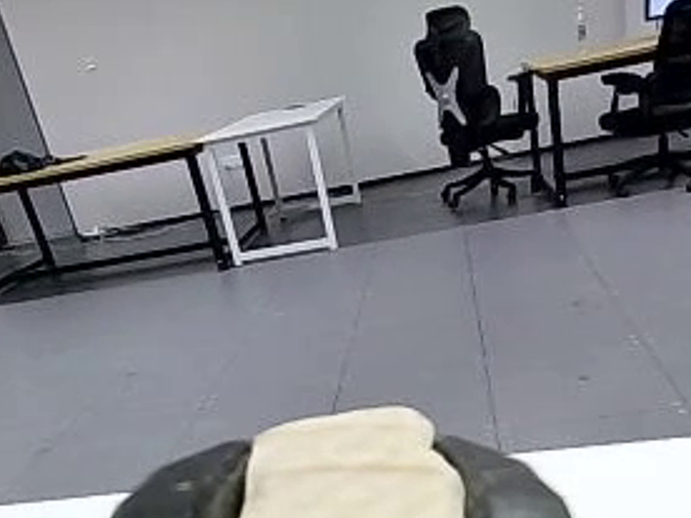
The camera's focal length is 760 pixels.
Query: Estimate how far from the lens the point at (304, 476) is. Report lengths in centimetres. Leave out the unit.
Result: 7.8
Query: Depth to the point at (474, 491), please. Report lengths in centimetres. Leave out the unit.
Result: 7.3
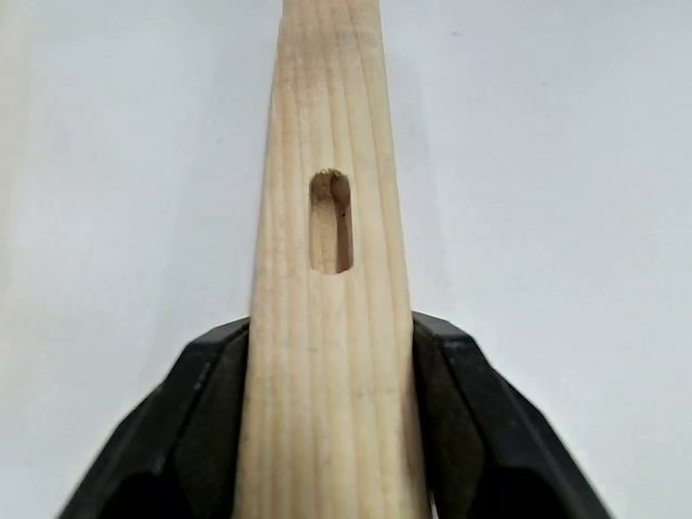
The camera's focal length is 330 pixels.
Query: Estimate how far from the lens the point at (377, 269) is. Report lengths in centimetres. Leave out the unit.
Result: 8.5
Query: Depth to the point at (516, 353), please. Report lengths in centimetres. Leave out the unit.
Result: 10.1
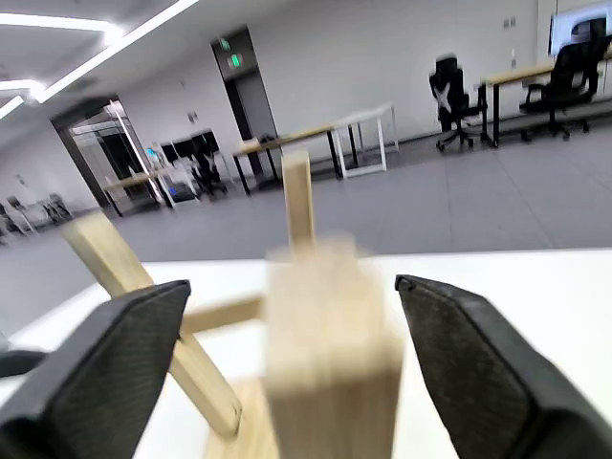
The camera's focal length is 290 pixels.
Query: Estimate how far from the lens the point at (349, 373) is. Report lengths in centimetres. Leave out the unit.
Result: 8.9
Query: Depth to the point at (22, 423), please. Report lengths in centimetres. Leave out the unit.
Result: 4.3
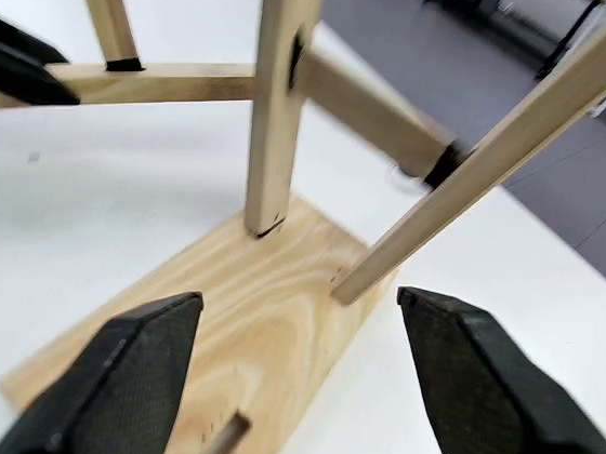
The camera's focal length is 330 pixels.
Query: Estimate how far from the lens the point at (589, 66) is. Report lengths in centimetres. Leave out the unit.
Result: 10.9
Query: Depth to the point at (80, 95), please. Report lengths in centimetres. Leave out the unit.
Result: 23.8
